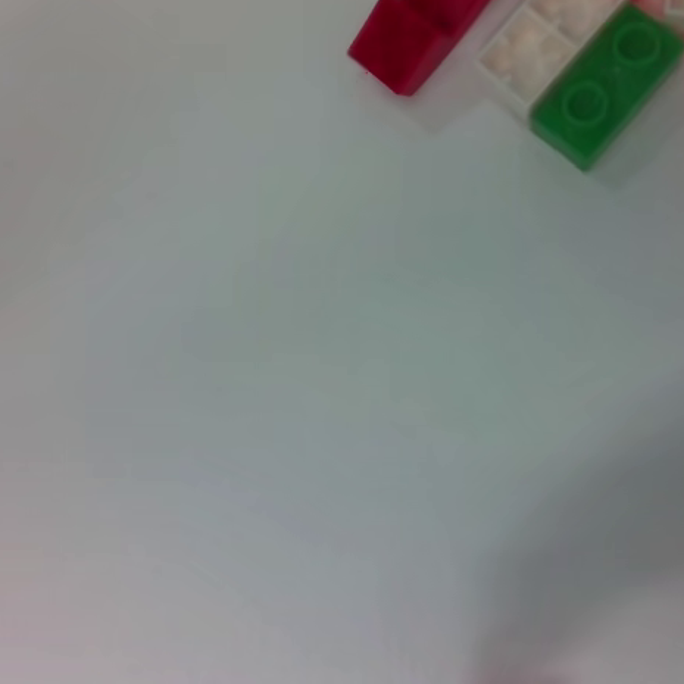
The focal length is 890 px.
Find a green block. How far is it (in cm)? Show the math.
Location: (608, 84)
Edges: (554, 146), (660, 22)
Size in the image = √((660 − 554)² + (146 − 22)²) = 163 px
Actual size ≈ 3.2 cm
Distance from the camera = focal length × actual size / size in the image = 890 × 3.2 / 163 = 17.5 cm
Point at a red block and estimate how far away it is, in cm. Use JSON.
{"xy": [412, 30], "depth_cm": 19.3}
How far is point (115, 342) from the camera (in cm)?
21.0
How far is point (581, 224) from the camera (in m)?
0.194
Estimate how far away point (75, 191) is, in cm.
21.5
